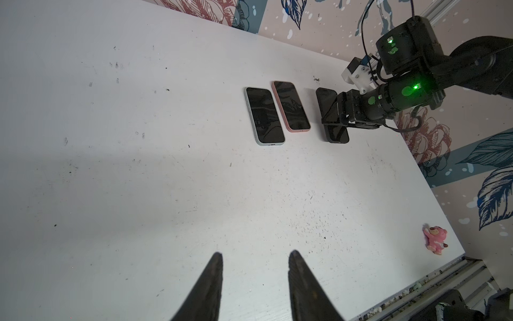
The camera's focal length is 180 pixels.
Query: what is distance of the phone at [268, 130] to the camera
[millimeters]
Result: That's 411 mm.
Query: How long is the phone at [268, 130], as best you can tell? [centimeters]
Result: Around 14.5 cm long.
